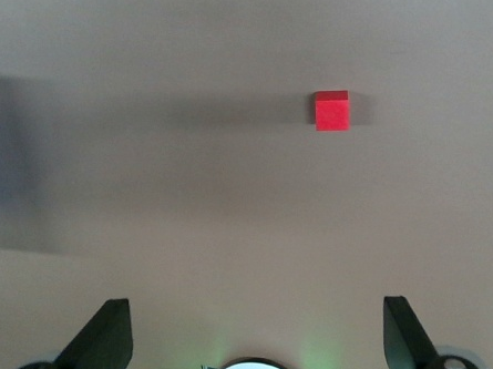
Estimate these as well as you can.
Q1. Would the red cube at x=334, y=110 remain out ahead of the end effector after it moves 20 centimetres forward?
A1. yes

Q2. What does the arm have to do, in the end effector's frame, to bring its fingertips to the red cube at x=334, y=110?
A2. 6.5 centimetres right, 6.5 centimetres up and 30.6 centimetres forward

